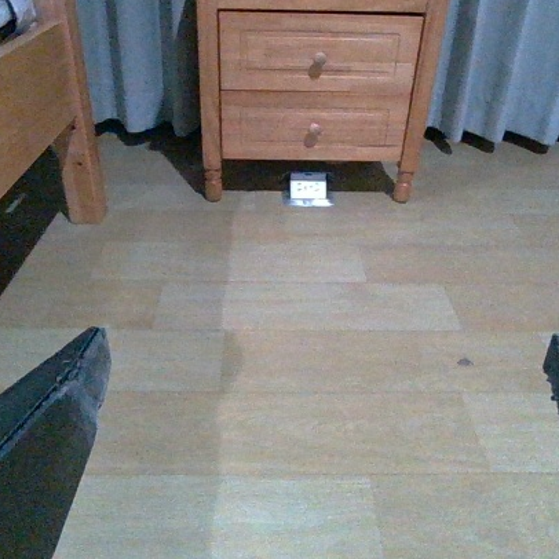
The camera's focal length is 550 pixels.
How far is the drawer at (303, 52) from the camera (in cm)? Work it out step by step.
Actual size ≈ 37.4 cm
Edges: (221, 50), (416, 55)
Apparent size = sqrt((416 - 221)^2 + (55 - 50)^2) = 195 px
Distance = focal length * actual size / apparent size = 550 * 37.4 / 195 = 105.5 cm
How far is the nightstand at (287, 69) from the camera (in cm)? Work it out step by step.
Actual size ≈ 45.5 cm
Edges: (200, 69), (436, 71)
Apparent size = sqrt((436 - 200)^2 + (71 - 69)^2) = 236 px
Distance = focal length * actual size / apparent size = 550 * 45.5 / 236 = 106.0 cm
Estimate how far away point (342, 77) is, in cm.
107.3
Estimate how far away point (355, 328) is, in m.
0.878
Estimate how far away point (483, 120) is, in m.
1.423
